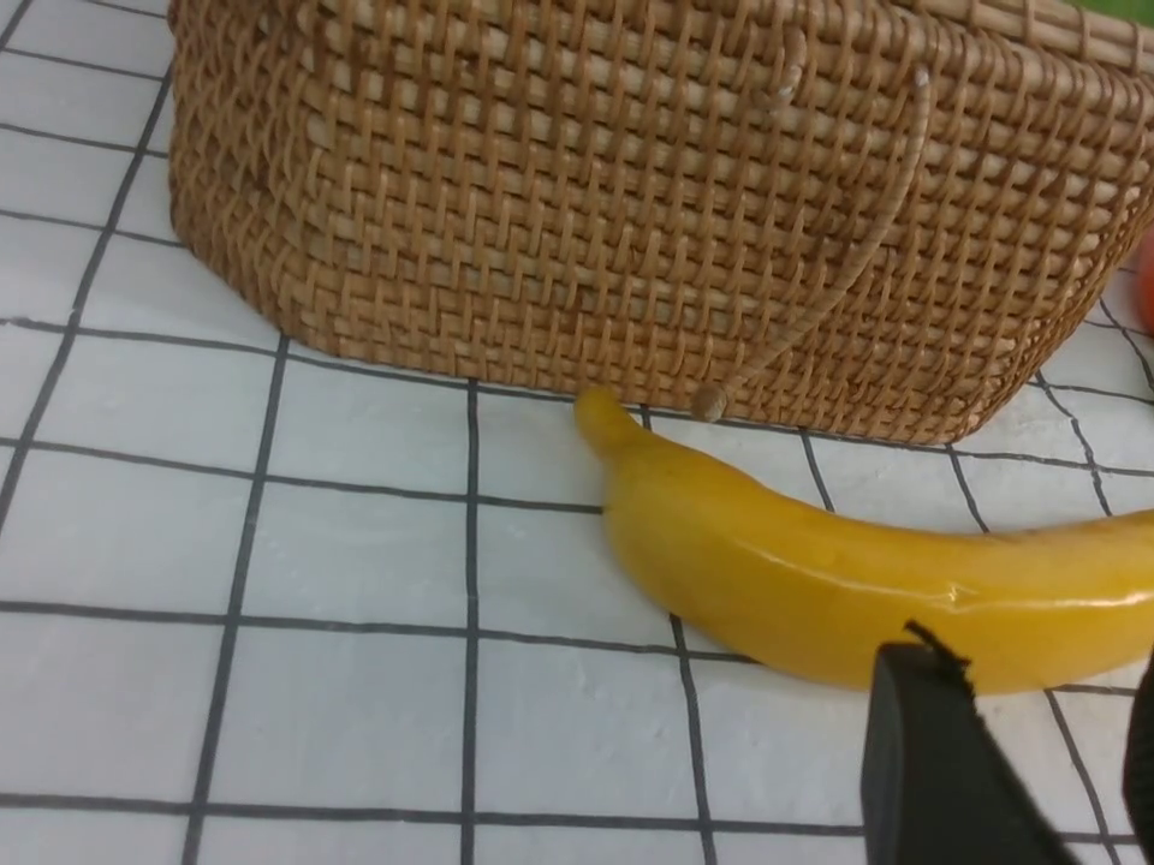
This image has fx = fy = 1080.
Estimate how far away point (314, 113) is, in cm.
23.0
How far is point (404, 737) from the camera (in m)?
0.214
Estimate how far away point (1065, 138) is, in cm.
23.5
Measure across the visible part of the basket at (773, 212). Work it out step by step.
Physical size ~ 24.6 cm
Edges: (173, 221), (1147, 221)
Size in pixels = 1147 - 173 = 974 px
